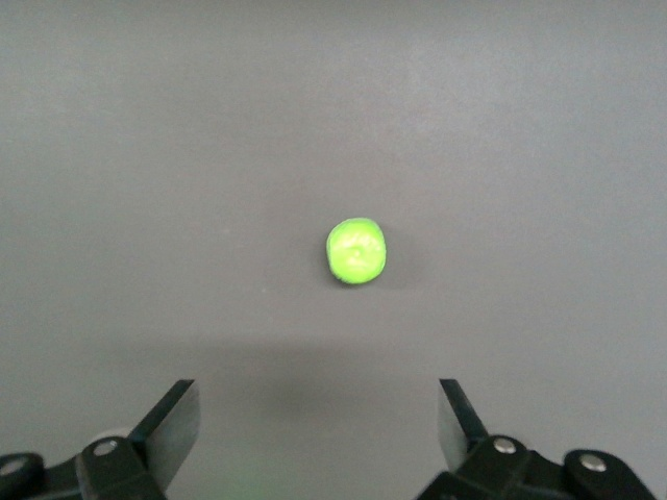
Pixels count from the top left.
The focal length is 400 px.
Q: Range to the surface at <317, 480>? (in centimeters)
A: 52.2 centimeters
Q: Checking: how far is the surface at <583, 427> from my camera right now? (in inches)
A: 19.8 inches
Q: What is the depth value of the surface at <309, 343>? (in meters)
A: 0.504 meters
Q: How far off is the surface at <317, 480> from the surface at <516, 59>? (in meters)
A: 0.573 meters
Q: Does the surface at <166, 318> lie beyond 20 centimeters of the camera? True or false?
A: true
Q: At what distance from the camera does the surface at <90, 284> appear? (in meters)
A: 0.506 meters
